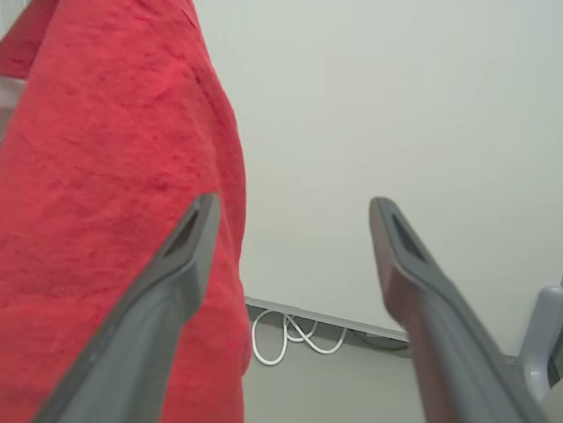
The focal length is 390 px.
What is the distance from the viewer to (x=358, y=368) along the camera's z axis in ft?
2.52

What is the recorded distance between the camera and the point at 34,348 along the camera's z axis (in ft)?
0.39

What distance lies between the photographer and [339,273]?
2.410 ft

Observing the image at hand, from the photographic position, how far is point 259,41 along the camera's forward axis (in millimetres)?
606

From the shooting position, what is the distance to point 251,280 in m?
0.81

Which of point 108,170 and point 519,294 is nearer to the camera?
point 108,170

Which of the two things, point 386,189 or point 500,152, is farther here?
point 386,189

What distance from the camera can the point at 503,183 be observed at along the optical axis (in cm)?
57.5

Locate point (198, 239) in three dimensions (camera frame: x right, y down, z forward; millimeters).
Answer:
(-19, 6, 90)

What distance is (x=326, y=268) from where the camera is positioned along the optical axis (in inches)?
29.11

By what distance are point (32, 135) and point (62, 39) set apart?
3.2 cm

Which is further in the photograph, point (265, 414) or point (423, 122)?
point (265, 414)

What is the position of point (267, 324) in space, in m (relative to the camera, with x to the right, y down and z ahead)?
(-0.032, 0.251, 0.873)

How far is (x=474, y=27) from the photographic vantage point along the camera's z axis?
19.81 inches

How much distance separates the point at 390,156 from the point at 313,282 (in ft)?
0.97

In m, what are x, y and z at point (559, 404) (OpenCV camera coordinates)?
(0.281, 0.196, 0.377)

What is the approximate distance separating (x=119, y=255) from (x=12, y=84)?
0.07m

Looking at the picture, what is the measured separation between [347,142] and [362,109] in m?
0.06

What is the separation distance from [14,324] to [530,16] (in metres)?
0.62

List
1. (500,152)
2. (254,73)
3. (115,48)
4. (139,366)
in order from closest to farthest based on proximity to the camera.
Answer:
(139,366)
(115,48)
(500,152)
(254,73)

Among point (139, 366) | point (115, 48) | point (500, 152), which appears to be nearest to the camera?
point (139, 366)

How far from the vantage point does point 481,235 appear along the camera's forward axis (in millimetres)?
618

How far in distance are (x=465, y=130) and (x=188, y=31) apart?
53.4cm
